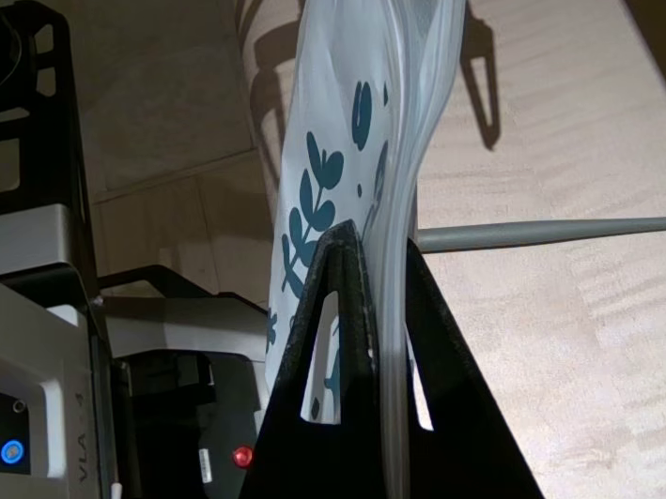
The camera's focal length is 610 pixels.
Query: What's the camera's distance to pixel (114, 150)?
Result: 123.9 centimeters
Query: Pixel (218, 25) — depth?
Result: 134.2 centimeters
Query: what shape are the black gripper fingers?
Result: they're tapered like triangles, with cut-out slots in them.
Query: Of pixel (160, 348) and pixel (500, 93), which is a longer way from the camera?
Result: pixel (160, 348)
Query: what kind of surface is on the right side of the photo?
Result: a pale, wood-look tabletop
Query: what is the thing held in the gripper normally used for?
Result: it's a plastic pouch, normally used for storing and carrying small items.
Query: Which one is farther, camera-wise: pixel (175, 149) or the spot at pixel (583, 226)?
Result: pixel (175, 149)
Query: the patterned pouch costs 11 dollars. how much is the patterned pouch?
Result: 11 dollars
